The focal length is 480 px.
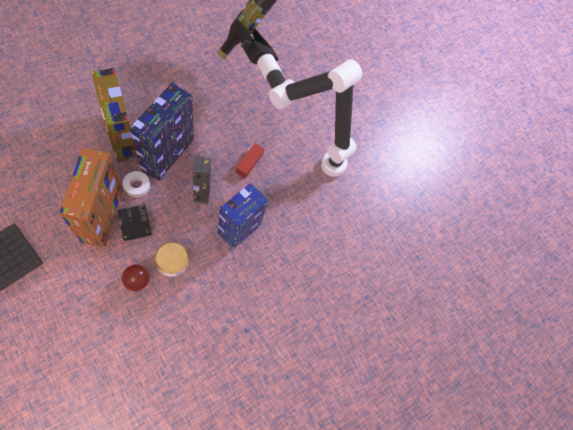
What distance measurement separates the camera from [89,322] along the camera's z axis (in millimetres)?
1162

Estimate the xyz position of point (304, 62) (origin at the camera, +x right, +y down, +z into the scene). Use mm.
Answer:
(60, -496, 1554)

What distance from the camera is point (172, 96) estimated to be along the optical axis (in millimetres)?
1173

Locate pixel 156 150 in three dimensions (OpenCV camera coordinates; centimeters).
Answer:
(-32.1, -16.0, 117.7)

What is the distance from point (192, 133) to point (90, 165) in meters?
0.343

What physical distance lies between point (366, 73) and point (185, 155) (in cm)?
66.4

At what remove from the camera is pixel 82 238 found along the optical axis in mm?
1187

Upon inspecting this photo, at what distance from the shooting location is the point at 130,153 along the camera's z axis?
1300 mm

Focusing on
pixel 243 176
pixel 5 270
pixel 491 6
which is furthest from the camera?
pixel 491 6

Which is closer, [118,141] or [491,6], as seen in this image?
[118,141]

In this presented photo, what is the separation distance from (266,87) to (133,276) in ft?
2.338

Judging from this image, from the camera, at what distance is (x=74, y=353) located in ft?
3.712

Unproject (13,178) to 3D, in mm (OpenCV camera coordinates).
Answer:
(-718, -95, 1259)

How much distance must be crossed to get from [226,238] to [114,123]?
39.9cm

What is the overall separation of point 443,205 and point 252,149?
1.960ft

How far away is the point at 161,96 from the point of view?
1.168 metres

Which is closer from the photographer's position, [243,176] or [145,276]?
[145,276]

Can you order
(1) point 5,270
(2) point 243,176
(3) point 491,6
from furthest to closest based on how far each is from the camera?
(3) point 491,6 > (2) point 243,176 > (1) point 5,270

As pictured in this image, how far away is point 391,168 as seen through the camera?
4.794 ft

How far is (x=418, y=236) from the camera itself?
4.571 feet

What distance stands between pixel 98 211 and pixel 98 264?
173mm

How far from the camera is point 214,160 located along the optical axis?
1373 mm

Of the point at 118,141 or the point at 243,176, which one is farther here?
the point at 243,176
